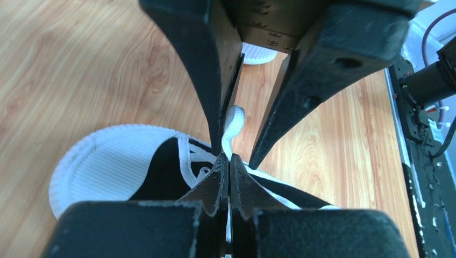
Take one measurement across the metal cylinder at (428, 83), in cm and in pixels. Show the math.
Physical size ≈ 5.9 cm
Endpoints: (421, 70), (437, 101)
Size in pixels = √((437 - 421)² + (101 - 70)²) = 35 px
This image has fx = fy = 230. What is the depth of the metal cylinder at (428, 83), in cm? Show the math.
Distance from the camera = focal length · physical size / size in pixels = 230 · 5.9 / 35 = 38.8 cm
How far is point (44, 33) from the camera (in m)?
0.191
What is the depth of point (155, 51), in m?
0.231
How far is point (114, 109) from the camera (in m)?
0.193
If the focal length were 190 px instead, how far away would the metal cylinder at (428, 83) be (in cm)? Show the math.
Distance from the camera = focal length · physical size / size in pixels = 190 · 5.9 / 35 = 32.0 cm
